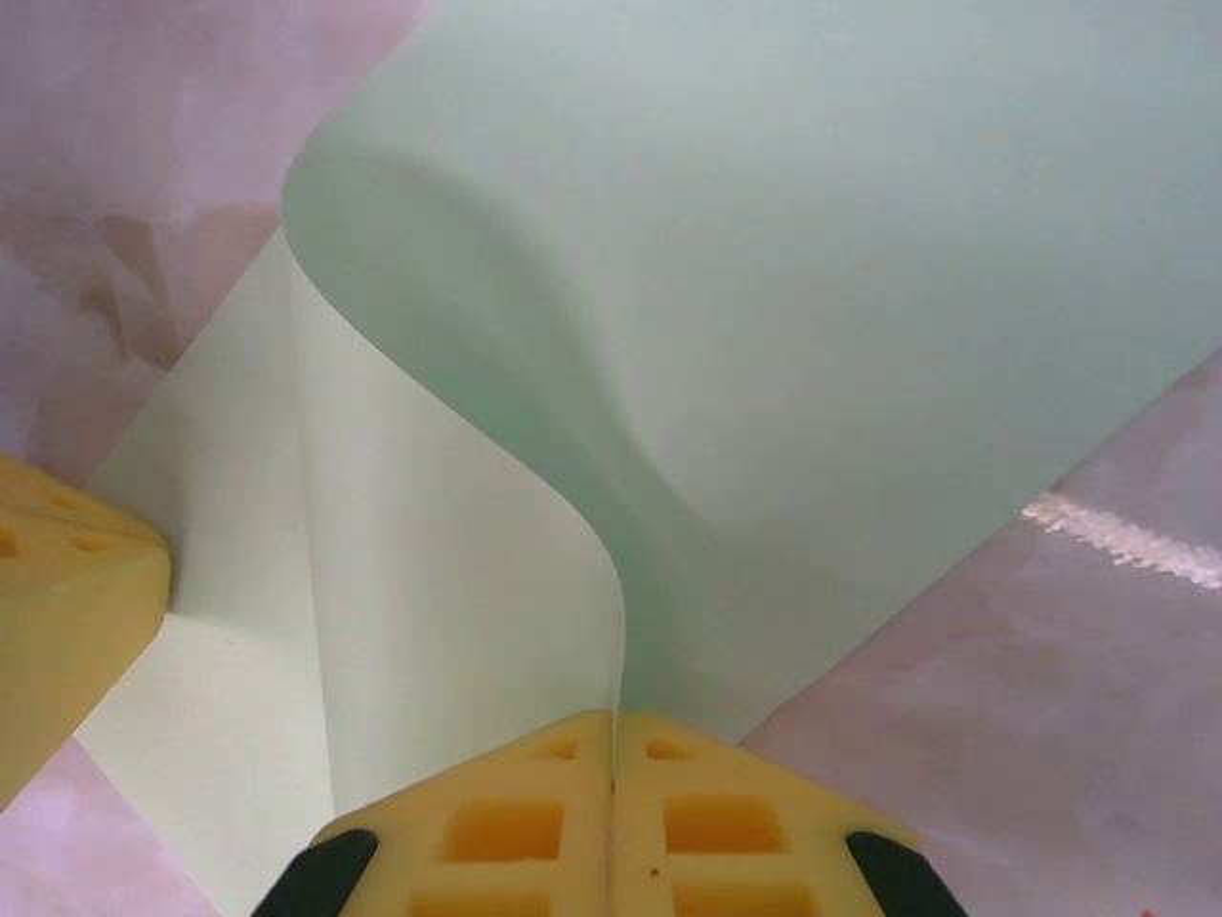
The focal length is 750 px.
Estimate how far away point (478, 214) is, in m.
0.098
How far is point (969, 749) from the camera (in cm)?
9.3
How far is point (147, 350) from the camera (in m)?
0.112
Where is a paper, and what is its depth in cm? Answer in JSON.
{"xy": [795, 281], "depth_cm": 9.1}
